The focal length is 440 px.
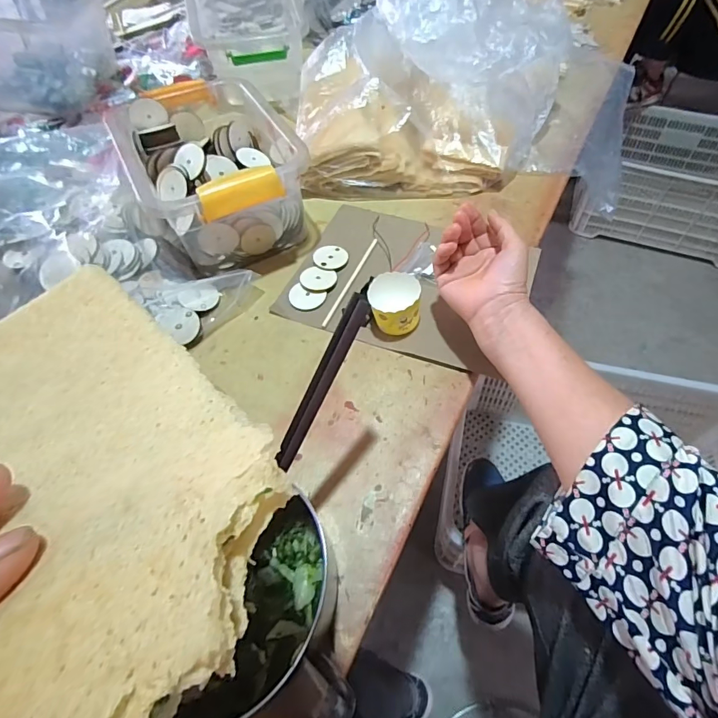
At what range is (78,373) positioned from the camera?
0.161m

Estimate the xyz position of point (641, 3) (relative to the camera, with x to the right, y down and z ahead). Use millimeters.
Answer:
(640, -805, 840)

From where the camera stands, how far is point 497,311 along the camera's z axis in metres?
0.379

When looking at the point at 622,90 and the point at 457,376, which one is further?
the point at 622,90

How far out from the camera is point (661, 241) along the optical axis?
4.526 feet

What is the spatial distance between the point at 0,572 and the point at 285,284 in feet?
1.474

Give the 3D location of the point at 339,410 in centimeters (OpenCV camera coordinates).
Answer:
(-1.6, 4.8, 45.2)

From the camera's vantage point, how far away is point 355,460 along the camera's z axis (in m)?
0.424

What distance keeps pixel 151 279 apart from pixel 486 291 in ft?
1.266

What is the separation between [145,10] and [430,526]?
1.297m

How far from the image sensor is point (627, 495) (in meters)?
0.284

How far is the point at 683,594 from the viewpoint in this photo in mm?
255

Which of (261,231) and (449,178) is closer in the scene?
(261,231)

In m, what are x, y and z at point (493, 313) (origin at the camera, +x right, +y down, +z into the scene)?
(0.124, -0.043, 0.381)

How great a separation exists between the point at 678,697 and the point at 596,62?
903mm

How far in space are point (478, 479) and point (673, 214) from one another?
120.8cm

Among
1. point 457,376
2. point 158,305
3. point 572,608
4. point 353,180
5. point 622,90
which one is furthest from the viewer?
point 622,90

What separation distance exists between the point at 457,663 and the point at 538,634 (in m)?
0.654

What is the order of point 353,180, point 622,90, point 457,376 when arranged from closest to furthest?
point 457,376, point 353,180, point 622,90

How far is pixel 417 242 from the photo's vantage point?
21.67 inches

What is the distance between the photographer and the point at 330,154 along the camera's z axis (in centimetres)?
58.1

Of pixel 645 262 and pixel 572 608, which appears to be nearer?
pixel 572 608

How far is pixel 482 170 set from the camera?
22.80 inches
